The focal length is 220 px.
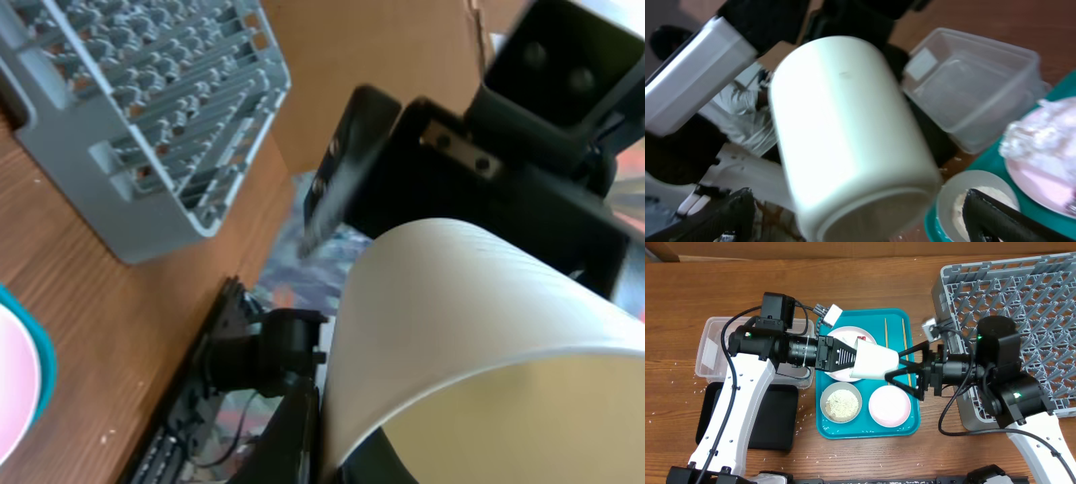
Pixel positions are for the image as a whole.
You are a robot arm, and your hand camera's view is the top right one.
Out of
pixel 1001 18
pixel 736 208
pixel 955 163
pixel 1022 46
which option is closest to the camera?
pixel 736 208

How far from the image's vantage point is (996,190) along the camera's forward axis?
353 millimetres

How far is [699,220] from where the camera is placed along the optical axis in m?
0.065

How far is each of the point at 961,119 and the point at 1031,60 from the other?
0.186 m

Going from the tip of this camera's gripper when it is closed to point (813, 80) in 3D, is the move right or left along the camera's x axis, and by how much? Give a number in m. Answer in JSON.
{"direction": "left", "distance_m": 0.021}

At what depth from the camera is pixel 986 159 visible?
39.4 centimetres

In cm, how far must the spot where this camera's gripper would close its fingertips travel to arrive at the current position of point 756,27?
20.4

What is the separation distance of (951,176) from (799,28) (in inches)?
15.19

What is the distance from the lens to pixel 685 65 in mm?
224

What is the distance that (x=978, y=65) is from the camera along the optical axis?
1.766 ft

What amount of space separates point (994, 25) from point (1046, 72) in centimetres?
23.9

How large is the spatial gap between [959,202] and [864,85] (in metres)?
0.371

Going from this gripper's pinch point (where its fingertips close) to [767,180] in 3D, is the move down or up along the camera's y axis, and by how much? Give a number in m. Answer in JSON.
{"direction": "down", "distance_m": 0.067}

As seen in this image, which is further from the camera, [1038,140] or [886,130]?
[1038,140]

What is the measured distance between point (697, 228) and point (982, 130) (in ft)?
1.362

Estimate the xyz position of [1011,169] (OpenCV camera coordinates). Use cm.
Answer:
(24.4, 7.9, 34.5)

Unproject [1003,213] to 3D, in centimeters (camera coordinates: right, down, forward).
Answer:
(4.7, 3.1, 7.1)

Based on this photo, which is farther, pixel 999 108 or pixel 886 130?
pixel 999 108

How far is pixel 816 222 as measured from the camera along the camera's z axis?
83mm

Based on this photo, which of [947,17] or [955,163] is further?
[947,17]

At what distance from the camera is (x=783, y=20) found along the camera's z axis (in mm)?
218

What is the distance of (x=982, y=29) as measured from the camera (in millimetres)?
613

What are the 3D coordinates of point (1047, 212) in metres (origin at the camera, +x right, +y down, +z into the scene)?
(0.261, 0.128, 0.300)

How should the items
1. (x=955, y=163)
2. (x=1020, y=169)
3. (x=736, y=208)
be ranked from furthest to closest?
(x=955, y=163), (x=1020, y=169), (x=736, y=208)

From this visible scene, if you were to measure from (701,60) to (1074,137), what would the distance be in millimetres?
502

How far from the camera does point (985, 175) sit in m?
0.358

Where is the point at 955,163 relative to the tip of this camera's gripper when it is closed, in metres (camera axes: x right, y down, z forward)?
(0.198, 0.054, 0.349)
